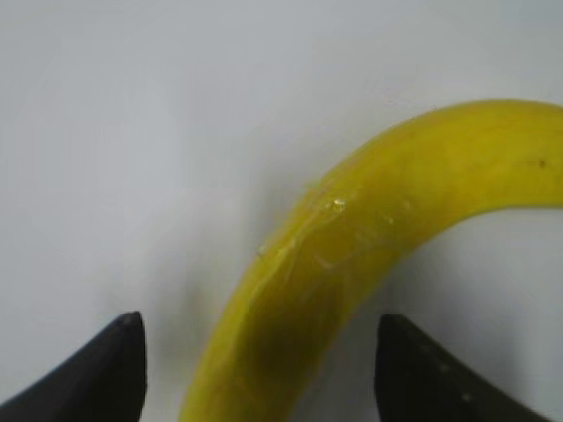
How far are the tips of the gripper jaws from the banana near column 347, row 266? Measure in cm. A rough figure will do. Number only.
4
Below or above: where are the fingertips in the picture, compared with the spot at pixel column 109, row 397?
above
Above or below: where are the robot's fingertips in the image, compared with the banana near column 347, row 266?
below
